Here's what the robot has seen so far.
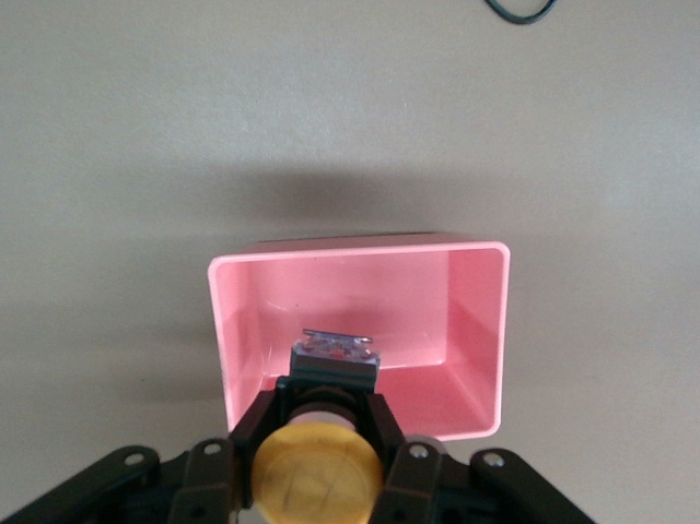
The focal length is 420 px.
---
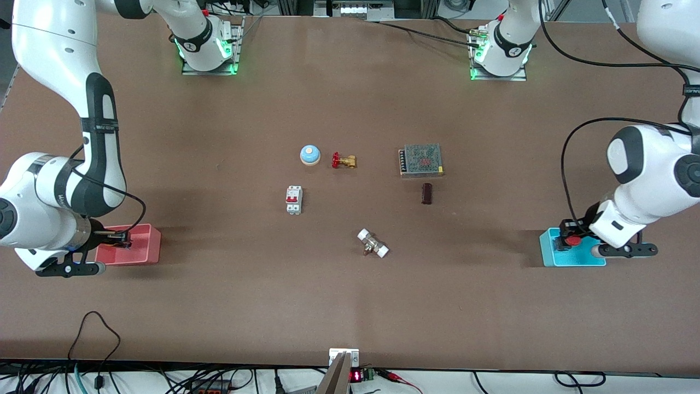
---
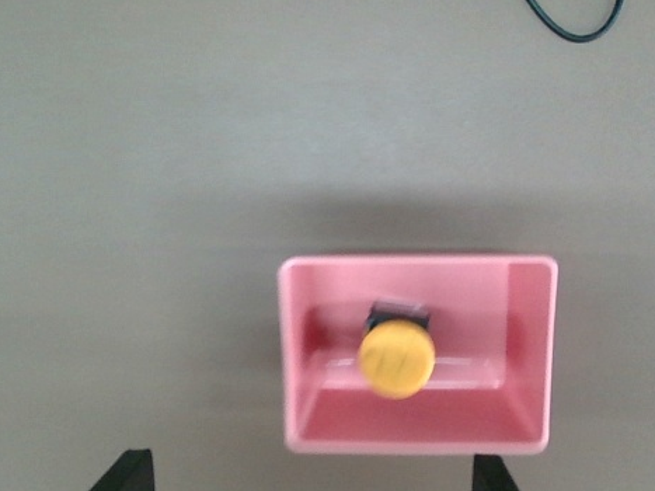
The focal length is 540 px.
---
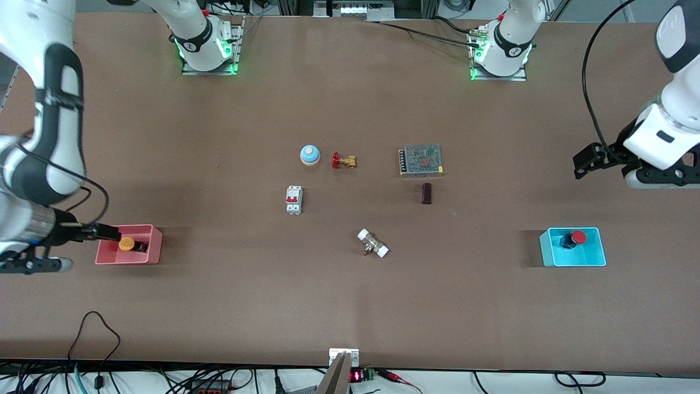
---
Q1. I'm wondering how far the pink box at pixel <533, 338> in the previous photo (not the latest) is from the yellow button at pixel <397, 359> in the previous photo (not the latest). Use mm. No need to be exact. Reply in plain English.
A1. The actual distance between the yellow button at pixel <397, 359> in the previous photo (not the latest) and the pink box at pixel <533, 338> in the previous photo (not the latest) is close to 87 mm.

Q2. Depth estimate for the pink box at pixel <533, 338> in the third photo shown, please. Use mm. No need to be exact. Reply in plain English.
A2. The pink box at pixel <533, 338> in the third photo shown is at a depth of 303 mm.

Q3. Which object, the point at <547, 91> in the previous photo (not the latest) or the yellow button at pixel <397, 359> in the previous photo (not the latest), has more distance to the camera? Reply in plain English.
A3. Of the pair the point at <547, 91> in the previous photo (not the latest) and the yellow button at pixel <397, 359> in the previous photo (not the latest), the one farther out is the point at <547, 91> in the previous photo (not the latest).

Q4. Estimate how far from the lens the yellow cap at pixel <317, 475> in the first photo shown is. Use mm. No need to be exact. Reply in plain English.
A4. The camera sees the yellow cap at pixel <317, 475> in the first photo shown at a depth of 116 mm.

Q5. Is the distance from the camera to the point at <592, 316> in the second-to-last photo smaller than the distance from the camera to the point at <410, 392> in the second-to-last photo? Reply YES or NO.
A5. NO.

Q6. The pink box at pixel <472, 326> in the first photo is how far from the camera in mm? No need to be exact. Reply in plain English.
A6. The camera is separated from the pink box at pixel <472, 326> in the first photo by 249 mm.

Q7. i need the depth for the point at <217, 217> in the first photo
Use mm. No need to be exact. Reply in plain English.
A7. The point at <217, 217> in the first photo sits 258 mm from the camera.

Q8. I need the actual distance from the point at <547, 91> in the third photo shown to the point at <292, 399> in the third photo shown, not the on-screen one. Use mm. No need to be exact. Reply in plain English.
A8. A string stretched from the point at <547, 91> in the third photo shown to the point at <292, 399> in the third photo shown would measure 239 mm.

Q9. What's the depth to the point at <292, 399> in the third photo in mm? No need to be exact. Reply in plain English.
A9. In camera coordinates, the point at <292, 399> in the third photo has a depth of 293 mm.

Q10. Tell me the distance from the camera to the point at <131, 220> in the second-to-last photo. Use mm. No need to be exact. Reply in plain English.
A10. From the lens, the point at <131, 220> in the second-to-last photo is about 366 mm away.

